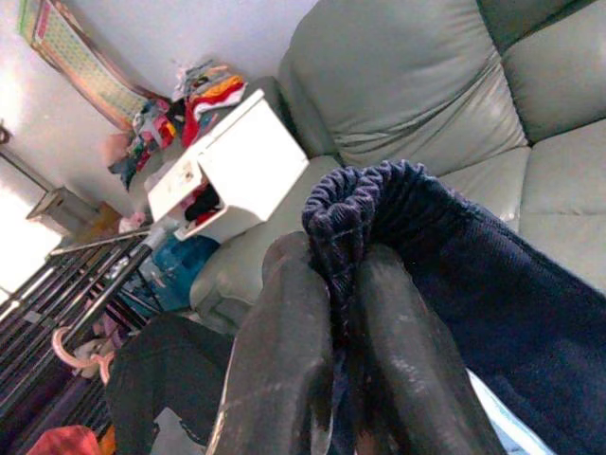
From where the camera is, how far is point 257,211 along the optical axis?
3.547 ft

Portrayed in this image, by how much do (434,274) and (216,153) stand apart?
3.193 ft

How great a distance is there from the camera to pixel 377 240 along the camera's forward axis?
95mm

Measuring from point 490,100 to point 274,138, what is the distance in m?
0.603

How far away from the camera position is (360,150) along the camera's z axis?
1.087m

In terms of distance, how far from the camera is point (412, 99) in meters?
0.960

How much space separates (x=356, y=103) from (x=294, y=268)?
3.409ft

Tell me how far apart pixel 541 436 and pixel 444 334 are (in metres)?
0.075

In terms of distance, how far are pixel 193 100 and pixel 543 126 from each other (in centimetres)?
114.4

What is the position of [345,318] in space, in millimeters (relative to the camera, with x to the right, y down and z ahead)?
(7, 18, 73)

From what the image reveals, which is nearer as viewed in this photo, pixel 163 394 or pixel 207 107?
pixel 163 394

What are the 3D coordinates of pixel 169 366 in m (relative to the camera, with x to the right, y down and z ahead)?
(-0.225, 0.229, 0.629)

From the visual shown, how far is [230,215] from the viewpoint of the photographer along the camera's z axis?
3.580ft

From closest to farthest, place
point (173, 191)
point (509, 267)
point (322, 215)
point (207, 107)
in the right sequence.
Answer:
point (322, 215) < point (509, 267) < point (173, 191) < point (207, 107)

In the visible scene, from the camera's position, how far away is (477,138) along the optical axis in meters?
0.919

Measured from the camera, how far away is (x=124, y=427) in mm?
506

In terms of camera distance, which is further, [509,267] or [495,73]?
[495,73]

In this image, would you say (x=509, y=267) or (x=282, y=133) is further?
(x=282, y=133)

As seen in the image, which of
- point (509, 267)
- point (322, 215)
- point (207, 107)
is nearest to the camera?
point (322, 215)

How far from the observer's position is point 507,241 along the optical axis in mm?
93

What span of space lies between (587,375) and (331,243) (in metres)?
0.082

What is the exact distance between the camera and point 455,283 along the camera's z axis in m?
0.102

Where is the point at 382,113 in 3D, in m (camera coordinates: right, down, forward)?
(0.201, -0.299, 1.009)
